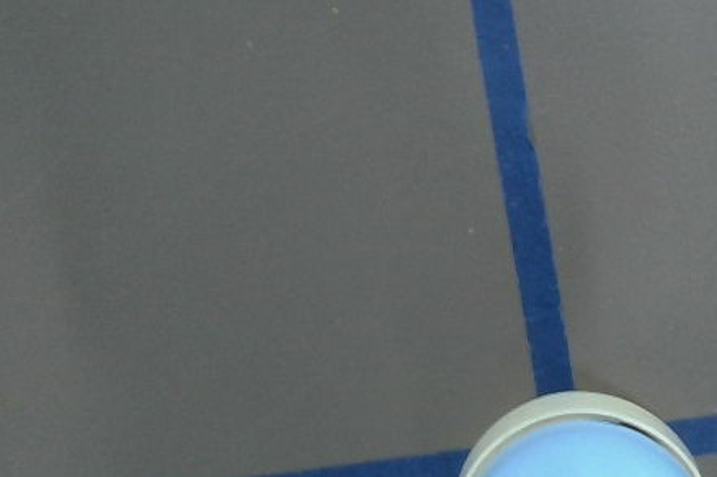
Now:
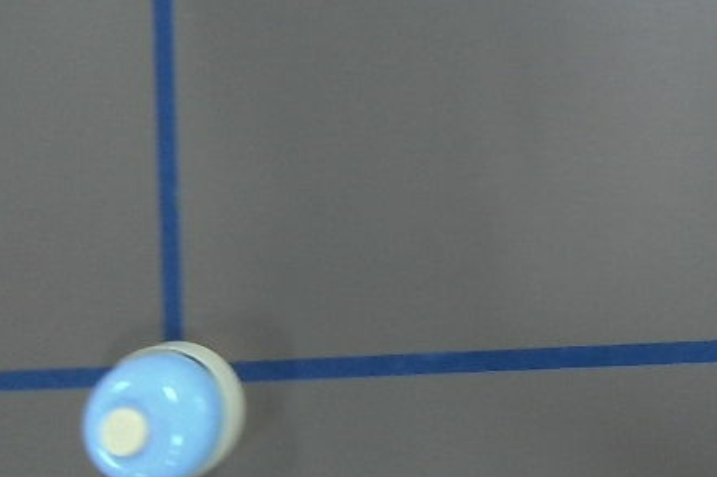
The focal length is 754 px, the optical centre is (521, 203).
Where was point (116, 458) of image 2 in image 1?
out of view
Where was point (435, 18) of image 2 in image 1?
out of view
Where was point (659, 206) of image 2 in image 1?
out of view
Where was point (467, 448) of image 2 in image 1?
out of view
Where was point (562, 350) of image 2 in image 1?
out of view
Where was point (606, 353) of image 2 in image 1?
out of view
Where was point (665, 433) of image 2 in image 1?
out of view
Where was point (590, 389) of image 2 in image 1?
out of view
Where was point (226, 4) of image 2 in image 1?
out of view
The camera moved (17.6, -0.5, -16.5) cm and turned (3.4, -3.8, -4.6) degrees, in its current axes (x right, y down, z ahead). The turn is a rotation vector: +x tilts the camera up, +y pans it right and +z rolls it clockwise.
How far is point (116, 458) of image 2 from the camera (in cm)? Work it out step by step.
Match in image 1: out of view, so can't triangulate
Estimated depth ≈ 30.9 cm
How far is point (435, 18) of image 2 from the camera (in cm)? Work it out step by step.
Match in image 1: out of view, so can't triangulate
Estimated depth ≈ 34.8 cm
